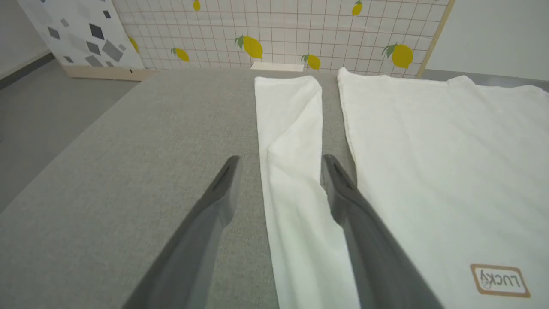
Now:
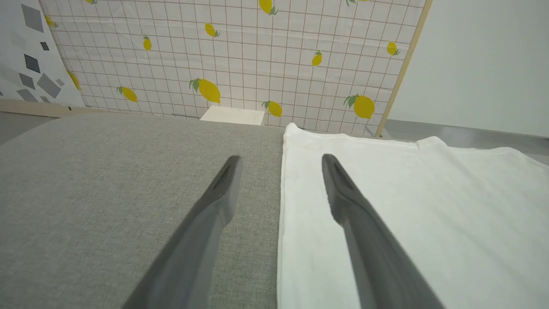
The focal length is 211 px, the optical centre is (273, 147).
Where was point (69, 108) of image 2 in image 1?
[130, 70]
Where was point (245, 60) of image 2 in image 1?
[287, 14]
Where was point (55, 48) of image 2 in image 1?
[116, 15]
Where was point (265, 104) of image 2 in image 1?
[304, 57]
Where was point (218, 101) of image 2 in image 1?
[260, 57]
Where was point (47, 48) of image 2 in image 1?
[109, 16]
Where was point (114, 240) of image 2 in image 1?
[245, 138]
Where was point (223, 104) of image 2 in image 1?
[265, 60]
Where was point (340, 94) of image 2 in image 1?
[378, 44]
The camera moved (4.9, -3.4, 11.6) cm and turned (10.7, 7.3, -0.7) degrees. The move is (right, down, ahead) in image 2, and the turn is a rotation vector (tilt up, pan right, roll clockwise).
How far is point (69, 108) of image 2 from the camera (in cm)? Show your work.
In image 1: (130, 70)
Lens distortion: too large to triangulate
Depth ≈ 93.9 cm
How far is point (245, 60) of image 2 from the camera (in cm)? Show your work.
In image 1: (287, 14)
Lens distortion: small
Corrected for the turn = (287, 14) rotated by (-10.7, -7.3, 0.7) degrees = (261, 64)
Parallax in x = 261 − 245 = 16 px
Pixels from centre = 261 − 273 = -12 px
Depth = (focal length × move right − pixels from centre × move ahead) / parallax = (211 × 4.9 − (-12) × 11.6) / 16 = (1033.9 − (-139.2)) / 16 = 1173.1 / 16 = 73.3 cm
